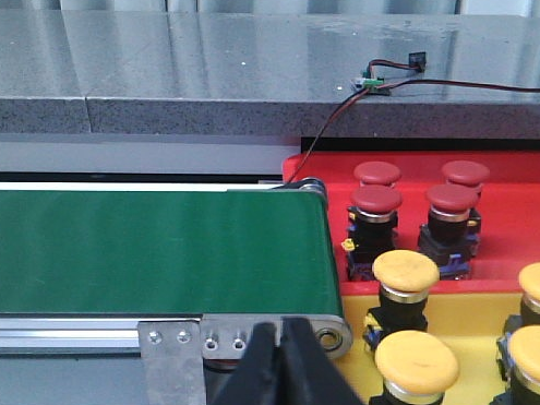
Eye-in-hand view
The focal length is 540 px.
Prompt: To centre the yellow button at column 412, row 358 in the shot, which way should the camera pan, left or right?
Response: Right

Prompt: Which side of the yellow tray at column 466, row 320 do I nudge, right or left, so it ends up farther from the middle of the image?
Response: Left

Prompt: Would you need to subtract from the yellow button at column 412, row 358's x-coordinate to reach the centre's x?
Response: Yes

